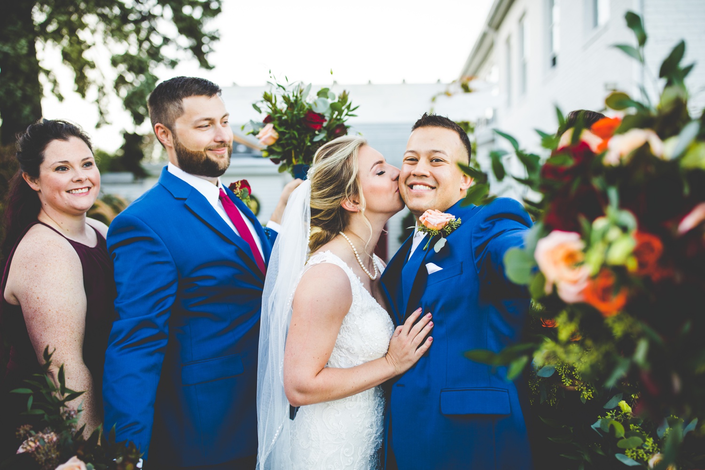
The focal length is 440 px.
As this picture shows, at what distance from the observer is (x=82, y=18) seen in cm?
1073

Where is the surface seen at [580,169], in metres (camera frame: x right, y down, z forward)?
(0.50, -0.14, 0.95)

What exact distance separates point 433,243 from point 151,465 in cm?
194

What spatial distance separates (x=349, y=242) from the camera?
2713mm

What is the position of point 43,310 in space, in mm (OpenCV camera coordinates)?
(-1560, 381, 2209)

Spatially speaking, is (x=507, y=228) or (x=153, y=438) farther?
(x=153, y=438)

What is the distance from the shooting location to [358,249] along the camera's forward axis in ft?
9.00

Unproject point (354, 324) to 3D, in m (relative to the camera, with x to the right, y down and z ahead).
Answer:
(0.01, 0.49, 2.38)

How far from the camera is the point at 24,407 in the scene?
7.19ft

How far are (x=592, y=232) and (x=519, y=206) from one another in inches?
49.8

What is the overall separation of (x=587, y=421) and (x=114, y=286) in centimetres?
266

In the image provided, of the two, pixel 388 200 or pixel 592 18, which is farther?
pixel 592 18

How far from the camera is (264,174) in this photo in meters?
13.1

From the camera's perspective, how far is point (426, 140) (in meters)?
2.60

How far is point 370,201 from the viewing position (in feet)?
8.98

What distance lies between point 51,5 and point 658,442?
1367 centimetres

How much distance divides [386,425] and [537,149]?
9698 mm

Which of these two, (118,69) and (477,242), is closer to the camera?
(477,242)

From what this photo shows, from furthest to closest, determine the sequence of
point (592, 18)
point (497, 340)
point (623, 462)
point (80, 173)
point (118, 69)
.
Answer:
1. point (118, 69)
2. point (592, 18)
3. point (80, 173)
4. point (497, 340)
5. point (623, 462)

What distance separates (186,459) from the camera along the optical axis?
7.63 feet

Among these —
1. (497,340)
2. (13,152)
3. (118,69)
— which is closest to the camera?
(497,340)

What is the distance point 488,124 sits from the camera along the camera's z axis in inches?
612

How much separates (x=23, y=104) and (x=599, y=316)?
12947 mm
